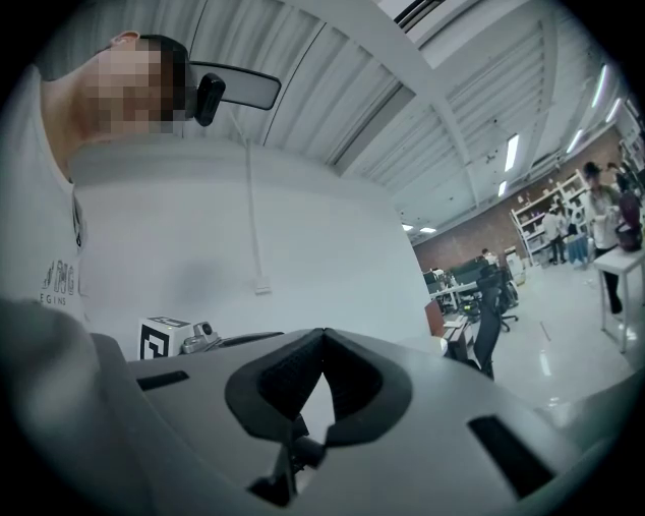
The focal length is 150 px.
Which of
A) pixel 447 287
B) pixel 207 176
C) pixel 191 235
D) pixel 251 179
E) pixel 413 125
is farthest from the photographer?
pixel 447 287

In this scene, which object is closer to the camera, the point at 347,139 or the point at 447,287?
the point at 347,139

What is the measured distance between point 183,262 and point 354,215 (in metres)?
1.375

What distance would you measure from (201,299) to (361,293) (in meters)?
1.006

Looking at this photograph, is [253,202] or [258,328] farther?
[253,202]

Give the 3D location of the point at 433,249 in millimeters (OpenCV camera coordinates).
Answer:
(4073, -284, 4891)

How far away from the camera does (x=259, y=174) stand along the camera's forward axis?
1027 millimetres

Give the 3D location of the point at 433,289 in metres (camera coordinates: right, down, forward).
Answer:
(2.715, 0.782, 3.234)

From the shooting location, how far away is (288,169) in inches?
47.68

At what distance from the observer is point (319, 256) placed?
104.4cm

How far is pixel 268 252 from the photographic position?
0.862 m

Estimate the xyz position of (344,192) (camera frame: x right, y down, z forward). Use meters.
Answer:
(0.227, -0.678, 1.514)

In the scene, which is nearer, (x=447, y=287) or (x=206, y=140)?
(x=206, y=140)

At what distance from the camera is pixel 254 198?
936 mm

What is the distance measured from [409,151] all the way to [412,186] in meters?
0.971

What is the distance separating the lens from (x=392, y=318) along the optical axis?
1.208 metres

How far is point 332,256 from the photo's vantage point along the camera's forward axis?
1.102 metres

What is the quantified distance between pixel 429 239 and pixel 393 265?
15.962ft

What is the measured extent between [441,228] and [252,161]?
19.713 feet

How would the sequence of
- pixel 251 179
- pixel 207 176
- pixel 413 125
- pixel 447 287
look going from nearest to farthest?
1. pixel 207 176
2. pixel 251 179
3. pixel 413 125
4. pixel 447 287

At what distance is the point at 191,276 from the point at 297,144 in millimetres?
1397

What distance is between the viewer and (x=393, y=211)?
2.036m

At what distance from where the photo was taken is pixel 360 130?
4.027 ft
